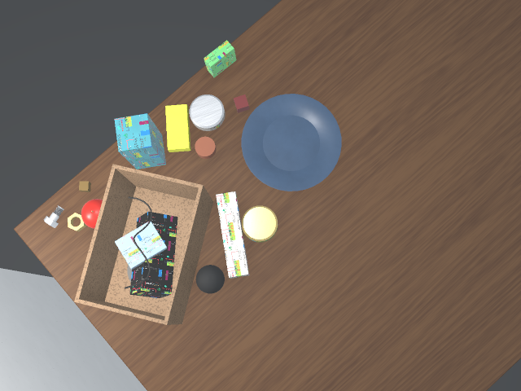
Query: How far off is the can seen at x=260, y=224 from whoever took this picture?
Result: 1.70 meters
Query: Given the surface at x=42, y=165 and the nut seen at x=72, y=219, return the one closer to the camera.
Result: the nut seen at x=72, y=219
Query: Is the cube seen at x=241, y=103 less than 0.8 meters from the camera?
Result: no
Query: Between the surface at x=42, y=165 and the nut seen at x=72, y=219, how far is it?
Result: 1.09 meters
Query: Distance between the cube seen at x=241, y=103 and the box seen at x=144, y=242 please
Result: 0.42 meters
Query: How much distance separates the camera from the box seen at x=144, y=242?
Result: 1.59 meters
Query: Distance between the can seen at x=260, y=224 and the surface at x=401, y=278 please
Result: 0.36 meters
